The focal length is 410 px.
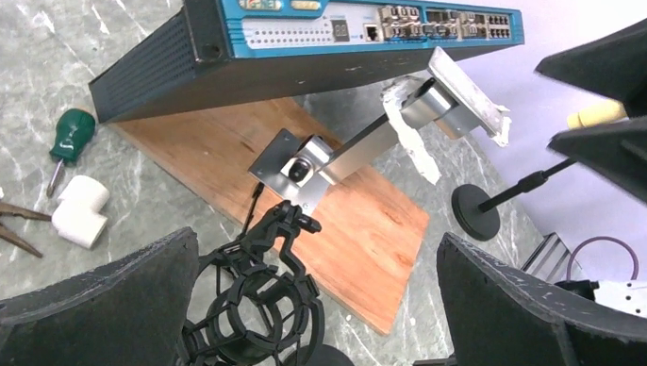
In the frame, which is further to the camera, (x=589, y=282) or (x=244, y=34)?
(x=589, y=282)

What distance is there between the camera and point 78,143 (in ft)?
1.407

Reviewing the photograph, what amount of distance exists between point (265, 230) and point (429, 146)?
0.550 metres

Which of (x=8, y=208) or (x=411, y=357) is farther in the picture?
(x=411, y=357)

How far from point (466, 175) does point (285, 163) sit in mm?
402

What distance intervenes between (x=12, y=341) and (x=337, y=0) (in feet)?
0.944

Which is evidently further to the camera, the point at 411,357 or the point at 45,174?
the point at 411,357

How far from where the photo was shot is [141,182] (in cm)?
46.5

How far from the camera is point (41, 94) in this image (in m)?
0.453

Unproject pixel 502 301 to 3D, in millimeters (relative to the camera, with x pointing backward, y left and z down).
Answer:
(-90, -41, 27)

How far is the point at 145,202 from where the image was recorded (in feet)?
1.498

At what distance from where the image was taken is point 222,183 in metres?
0.500

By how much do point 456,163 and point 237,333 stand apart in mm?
657

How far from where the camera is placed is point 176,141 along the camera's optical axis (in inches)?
19.55

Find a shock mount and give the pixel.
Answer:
(250, 324)

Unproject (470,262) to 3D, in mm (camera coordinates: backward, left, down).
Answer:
(-112, -41, 22)

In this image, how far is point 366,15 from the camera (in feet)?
1.054

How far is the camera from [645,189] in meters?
0.242
